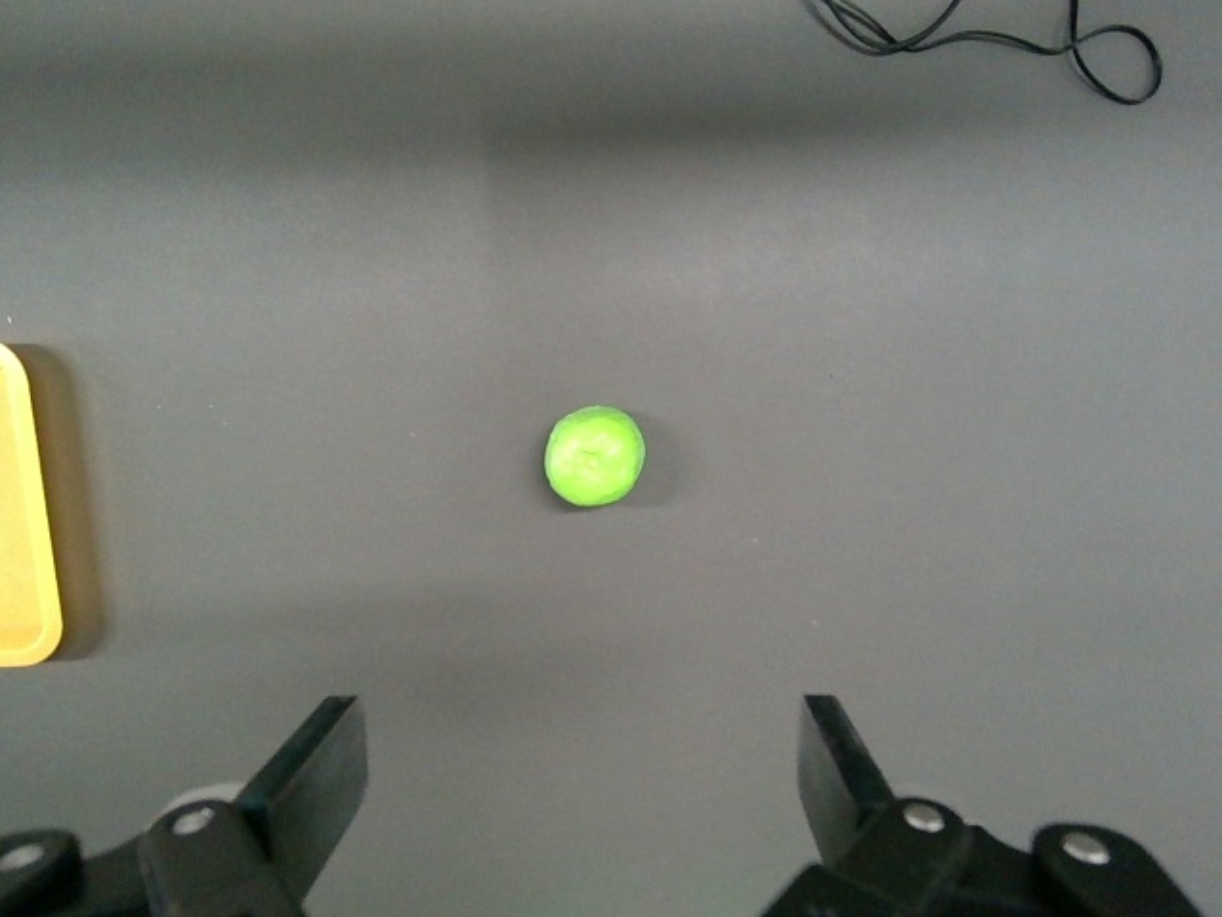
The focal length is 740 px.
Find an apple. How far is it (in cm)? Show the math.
Location: (596, 457)
Edge pixels: (594, 405), (594, 507)
Size in pixels = 507 - 405 = 102 px
True size ≈ 7.3 cm
Depth = focal length · true size / size in pixels = 740 · 7.3 / 102 = 53.0 cm
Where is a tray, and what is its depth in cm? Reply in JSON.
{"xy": [23, 516], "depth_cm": 60.2}
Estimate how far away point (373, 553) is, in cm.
60.6
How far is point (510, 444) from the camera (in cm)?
59.4
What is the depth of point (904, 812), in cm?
10.5
